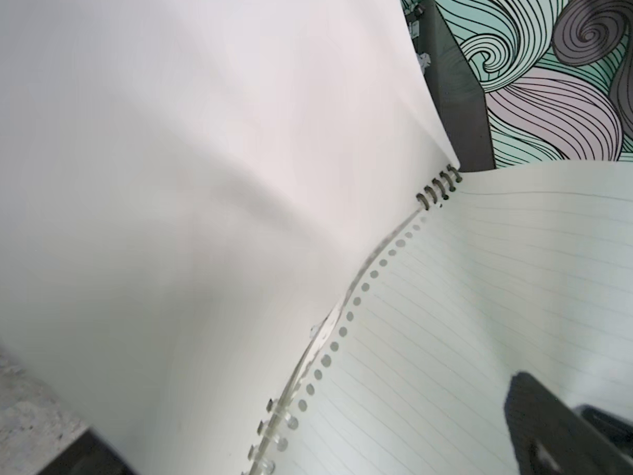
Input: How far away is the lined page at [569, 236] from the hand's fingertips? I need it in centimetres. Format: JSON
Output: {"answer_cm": 14.1}
